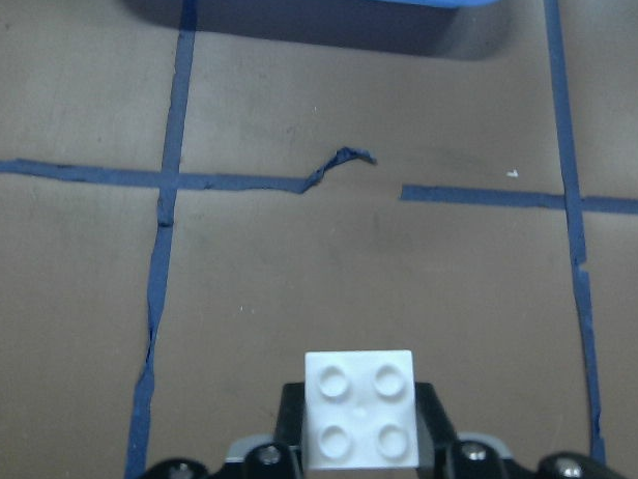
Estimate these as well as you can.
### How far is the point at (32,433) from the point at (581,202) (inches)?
13.1 inches

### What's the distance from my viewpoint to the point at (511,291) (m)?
0.274 metres

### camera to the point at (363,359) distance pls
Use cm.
14.3 centimetres

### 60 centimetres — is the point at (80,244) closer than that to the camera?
yes

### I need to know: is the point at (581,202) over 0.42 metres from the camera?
no

